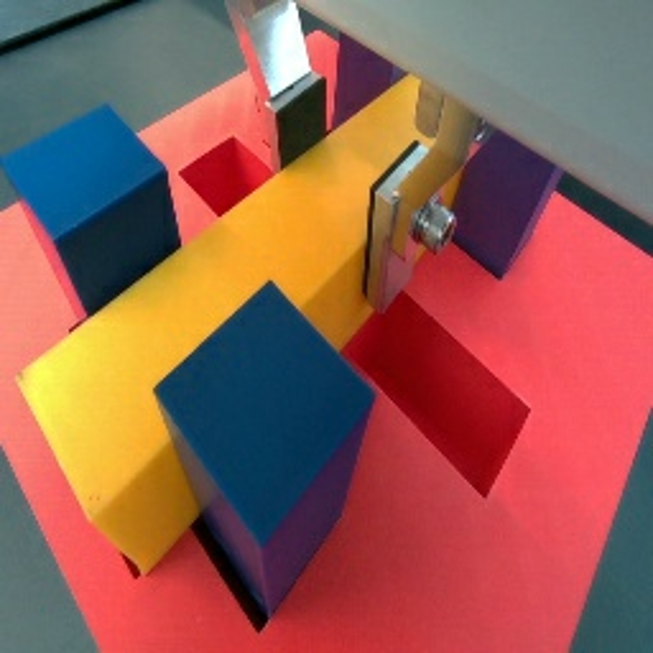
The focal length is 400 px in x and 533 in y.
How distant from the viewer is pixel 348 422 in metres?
0.074

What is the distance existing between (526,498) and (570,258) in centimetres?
9.5

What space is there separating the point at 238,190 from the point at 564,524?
0.620 feet

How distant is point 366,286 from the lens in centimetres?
13.5

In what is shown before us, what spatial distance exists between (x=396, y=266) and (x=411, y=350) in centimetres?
5.8

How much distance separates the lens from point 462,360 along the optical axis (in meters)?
0.155

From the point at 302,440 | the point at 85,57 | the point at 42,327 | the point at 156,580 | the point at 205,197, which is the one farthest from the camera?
the point at 85,57

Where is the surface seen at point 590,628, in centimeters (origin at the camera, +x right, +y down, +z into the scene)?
(11.0, 9.2, 16.0)

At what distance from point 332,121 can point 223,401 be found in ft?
0.499

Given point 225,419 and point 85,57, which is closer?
point 225,419

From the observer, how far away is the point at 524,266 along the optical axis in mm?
173

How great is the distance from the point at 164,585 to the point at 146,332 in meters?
0.052

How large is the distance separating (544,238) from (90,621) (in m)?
0.202

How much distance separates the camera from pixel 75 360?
95 millimetres

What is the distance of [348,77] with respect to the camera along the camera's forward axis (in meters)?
0.179

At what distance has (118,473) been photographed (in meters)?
0.083

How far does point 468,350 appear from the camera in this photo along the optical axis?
0.151 meters

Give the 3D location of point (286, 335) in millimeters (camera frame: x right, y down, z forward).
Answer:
(-7, 1, 82)

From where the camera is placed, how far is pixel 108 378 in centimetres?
9.3

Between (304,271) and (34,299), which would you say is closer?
(304,271)

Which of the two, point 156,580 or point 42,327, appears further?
point 42,327

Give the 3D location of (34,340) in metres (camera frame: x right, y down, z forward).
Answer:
(-0.101, 0.004, 0.139)

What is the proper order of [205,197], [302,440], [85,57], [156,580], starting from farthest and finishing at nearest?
[85,57] → [205,197] → [156,580] → [302,440]
